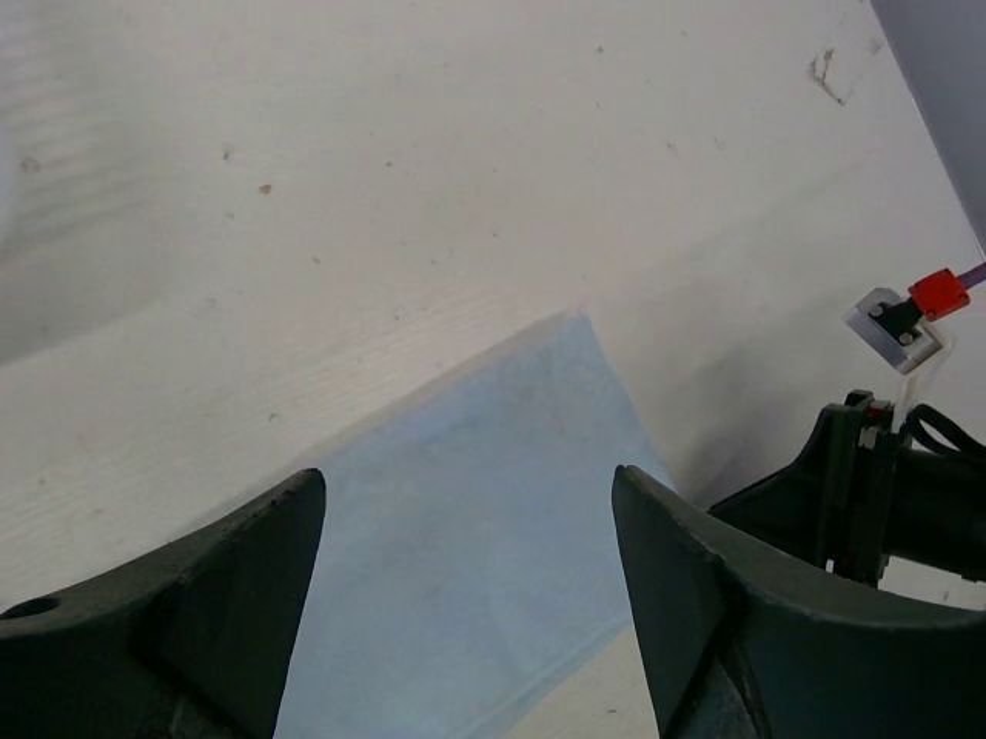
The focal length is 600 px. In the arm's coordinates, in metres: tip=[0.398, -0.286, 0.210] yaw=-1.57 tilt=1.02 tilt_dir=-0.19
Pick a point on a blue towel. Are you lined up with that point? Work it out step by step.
Blue towel: pixel (467, 581)
Going straight down, the gripper lands at: (377, 466)
Offset right in the picture ≈ 0.052 m
Offset up in the picture ≈ -0.063 m
Picture right, in the arm's axes = (cos(yaw), sin(yaw)) = (cos(-1.57), sin(-1.57)) = (0.001, -1.000)
Picture up, in the arm's axes = (-sin(yaw), cos(yaw)) = (1.000, 0.001)
Move = offset right * picture right + offset up * picture up = 0.052 * (0.001, -1.000) + (-0.063) * (1.000, 0.001) = (-0.063, -0.052) m
Target = tip + move = (0.398, -0.286) + (-0.063, -0.052) = (0.335, -0.338) m
Length of the move = sqrt((-0.063)^2 + (-0.052)^2) = 0.082 m
Lined up (within 0.02 m)? 0.082 >= 0.02, so no
